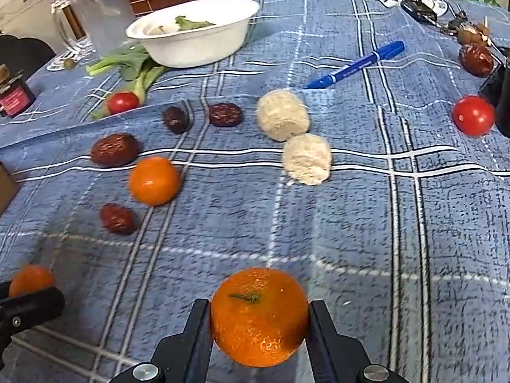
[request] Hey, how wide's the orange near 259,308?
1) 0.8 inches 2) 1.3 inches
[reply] 2
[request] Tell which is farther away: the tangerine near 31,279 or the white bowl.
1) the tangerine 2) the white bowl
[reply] 2
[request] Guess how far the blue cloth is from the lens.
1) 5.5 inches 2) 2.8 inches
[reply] 1
